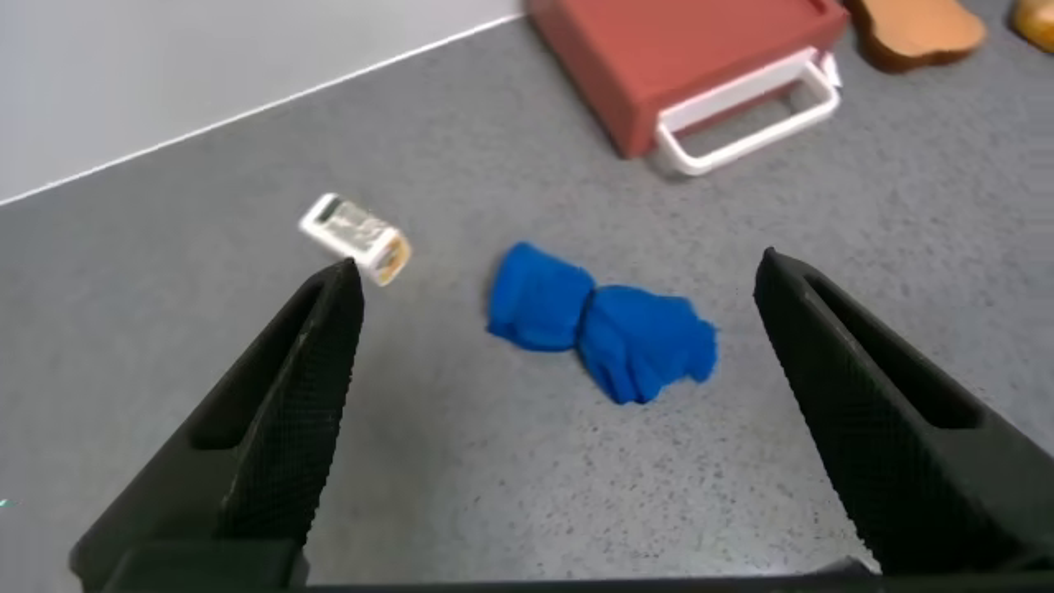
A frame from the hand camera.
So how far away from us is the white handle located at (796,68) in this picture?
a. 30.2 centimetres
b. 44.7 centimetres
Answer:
b.
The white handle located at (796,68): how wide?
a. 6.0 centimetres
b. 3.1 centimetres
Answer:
a.
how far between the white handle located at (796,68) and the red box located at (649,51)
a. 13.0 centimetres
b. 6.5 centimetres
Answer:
a.
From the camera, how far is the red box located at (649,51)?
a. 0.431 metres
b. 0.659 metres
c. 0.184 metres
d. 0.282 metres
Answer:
a.
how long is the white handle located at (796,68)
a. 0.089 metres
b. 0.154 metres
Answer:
b.
